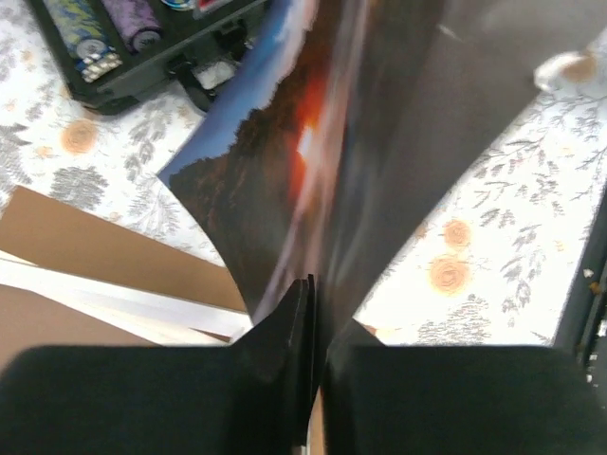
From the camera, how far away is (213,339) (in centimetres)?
39.2

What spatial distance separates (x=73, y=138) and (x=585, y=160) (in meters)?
0.532

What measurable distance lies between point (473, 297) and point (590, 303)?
0.108 metres

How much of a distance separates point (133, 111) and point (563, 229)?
458 millimetres

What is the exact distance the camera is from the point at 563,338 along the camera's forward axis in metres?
0.363

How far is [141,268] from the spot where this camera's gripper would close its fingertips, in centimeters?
31.1

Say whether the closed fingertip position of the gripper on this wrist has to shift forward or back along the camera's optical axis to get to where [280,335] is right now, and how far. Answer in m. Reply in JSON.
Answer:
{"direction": "back", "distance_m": 0.059}

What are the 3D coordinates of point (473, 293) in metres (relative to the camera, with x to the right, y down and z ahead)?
(0.161, 0.062, 0.378)

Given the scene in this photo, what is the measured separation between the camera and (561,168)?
392mm

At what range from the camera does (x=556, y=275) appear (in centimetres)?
37.4

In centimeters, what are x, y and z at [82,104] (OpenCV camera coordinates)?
(-21.8, -12.1, 40.9)

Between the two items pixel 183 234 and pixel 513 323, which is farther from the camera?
pixel 183 234

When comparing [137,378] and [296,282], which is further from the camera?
[296,282]

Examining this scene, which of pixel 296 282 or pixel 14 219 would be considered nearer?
pixel 296 282

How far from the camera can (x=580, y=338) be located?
362 mm

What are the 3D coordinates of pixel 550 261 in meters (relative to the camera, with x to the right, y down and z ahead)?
(0.235, 0.032, 0.377)

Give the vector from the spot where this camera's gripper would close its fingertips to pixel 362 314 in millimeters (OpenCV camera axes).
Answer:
(53, 62, 235)

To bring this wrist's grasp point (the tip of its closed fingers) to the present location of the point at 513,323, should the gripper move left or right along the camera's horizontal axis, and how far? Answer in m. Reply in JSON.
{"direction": "right", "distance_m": 0.192}

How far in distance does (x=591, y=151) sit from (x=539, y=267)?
0.431ft

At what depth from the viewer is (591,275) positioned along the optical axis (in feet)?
1.218

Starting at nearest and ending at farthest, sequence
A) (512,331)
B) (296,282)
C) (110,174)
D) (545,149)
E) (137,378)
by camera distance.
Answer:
(137,378) < (296,282) < (512,331) < (545,149) < (110,174)

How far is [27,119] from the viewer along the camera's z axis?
457 millimetres

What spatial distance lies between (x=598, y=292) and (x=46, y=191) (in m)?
0.562

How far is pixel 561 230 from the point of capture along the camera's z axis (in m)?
0.381

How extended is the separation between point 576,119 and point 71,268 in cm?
53.4

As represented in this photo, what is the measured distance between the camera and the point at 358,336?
0.089 m

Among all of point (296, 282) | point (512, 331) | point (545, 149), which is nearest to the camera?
point (296, 282)
